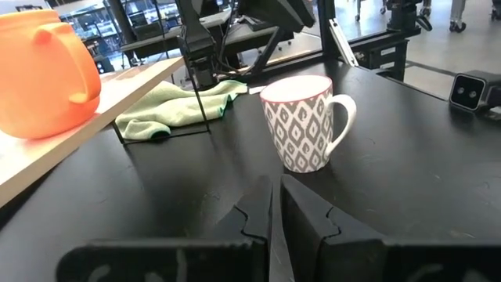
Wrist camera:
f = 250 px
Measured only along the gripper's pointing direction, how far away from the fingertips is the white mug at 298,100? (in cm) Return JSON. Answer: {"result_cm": 17.0}
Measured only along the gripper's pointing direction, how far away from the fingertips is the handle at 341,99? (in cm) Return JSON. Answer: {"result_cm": 17.5}
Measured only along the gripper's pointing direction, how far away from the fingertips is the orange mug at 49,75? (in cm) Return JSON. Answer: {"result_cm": 10.3}
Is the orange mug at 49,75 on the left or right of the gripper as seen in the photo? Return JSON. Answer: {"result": "left"}
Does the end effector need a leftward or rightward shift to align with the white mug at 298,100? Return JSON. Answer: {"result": "right"}
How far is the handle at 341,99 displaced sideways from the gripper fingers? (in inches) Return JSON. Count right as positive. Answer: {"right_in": 3.3}
